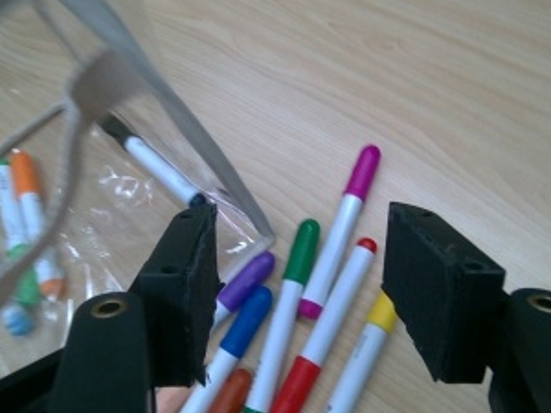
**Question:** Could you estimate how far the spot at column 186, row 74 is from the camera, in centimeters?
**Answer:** 37.1 cm from the camera.

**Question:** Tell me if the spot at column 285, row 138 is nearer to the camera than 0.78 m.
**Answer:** yes

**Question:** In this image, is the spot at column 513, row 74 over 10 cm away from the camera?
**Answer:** yes

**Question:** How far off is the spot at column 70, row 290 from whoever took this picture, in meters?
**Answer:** It's roughly 0.290 m from the lens.

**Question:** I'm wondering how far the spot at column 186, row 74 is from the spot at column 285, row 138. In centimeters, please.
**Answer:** Around 12.2 cm.

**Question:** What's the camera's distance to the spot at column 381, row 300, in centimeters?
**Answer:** 25.3 cm.

